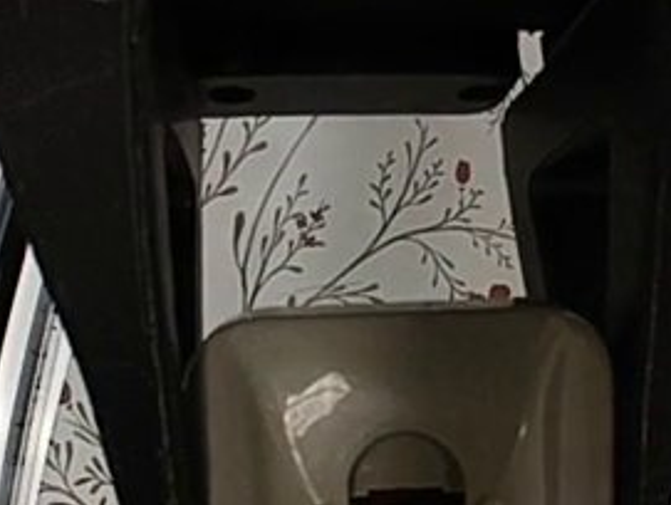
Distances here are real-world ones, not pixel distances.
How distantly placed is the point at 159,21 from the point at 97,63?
13 millimetres

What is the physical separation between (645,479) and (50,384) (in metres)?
0.204

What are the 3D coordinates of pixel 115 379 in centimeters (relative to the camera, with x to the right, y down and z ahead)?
(-2.2, 1.2, 8.2)

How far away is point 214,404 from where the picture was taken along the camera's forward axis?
0.088 metres

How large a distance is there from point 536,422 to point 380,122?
0.220 meters

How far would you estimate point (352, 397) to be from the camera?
8.5 cm

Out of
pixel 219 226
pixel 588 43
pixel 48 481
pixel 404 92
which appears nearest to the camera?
pixel 588 43

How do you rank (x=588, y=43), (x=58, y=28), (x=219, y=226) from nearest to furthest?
(x=58, y=28)
(x=588, y=43)
(x=219, y=226)

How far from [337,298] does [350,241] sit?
2.0 centimetres

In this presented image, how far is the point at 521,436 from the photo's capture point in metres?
0.084

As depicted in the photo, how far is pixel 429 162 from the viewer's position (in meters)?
0.296

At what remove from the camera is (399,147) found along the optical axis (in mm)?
294

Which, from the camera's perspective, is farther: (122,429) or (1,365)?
(1,365)

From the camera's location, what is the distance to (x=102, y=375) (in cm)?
8.2

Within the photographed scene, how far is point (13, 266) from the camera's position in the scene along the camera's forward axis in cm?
25.7

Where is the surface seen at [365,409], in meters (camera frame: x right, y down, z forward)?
(0.003, 0.016, 0.085)

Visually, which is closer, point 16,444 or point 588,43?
point 588,43

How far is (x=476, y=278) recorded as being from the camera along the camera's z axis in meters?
0.289

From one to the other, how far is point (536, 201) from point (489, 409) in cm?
4.7

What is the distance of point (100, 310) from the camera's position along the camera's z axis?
8.1 centimetres

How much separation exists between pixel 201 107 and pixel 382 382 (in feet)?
0.210

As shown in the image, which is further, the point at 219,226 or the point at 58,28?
the point at 219,226

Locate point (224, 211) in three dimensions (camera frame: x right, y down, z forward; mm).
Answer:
(-36, -13, 274)
